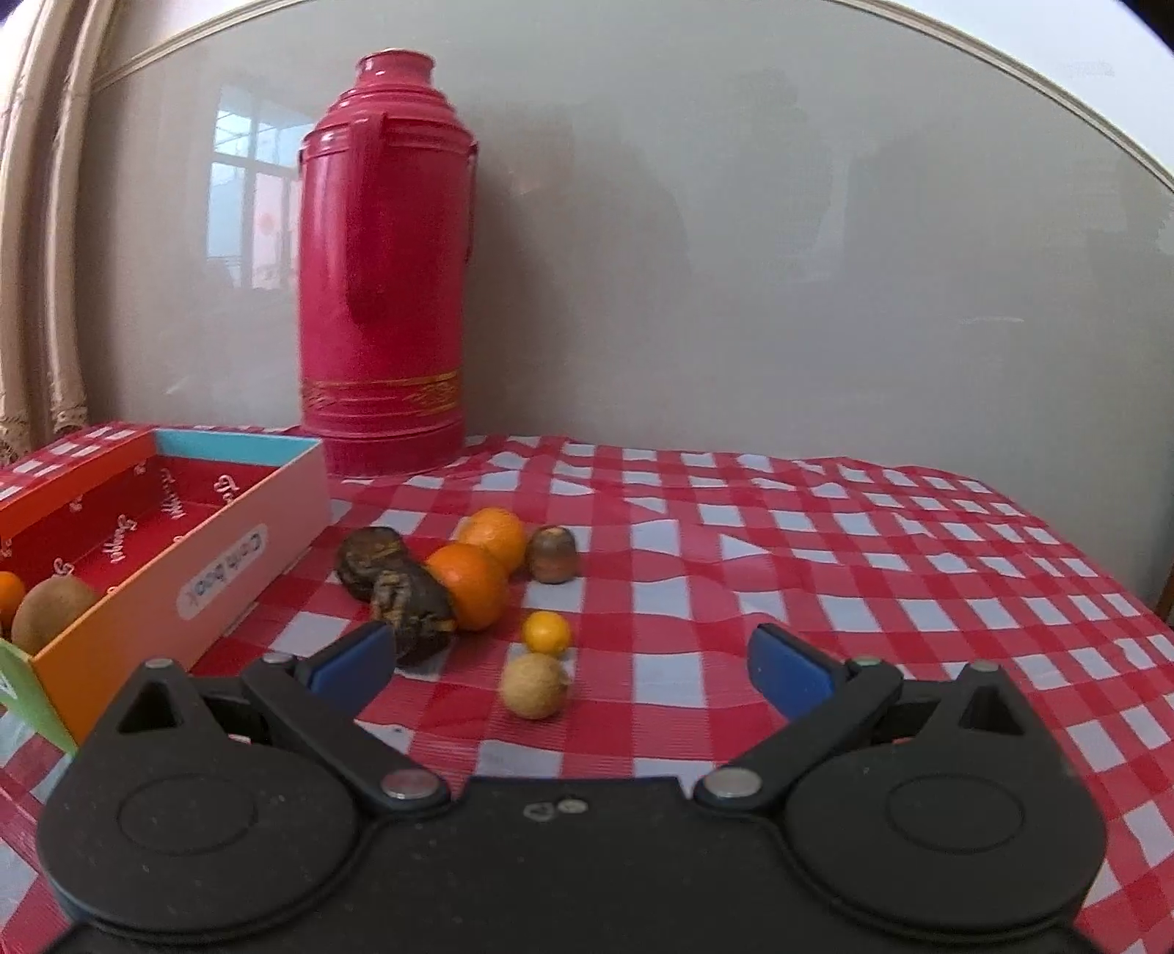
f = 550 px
Prompt: Applying a synthetic depth-of-field filter focused right near the lens, which would lose more detail, the pale round fruit located at (535,685) or the brown nut-like fruit located at (553,555)?
A. the brown nut-like fruit
B. the pale round fruit
Response: A

Prompt: Suppose the planner mirrors the frame horizontally. Which side, left or right, holds the box located at (250,529)?
A. left
B. right
Response: B

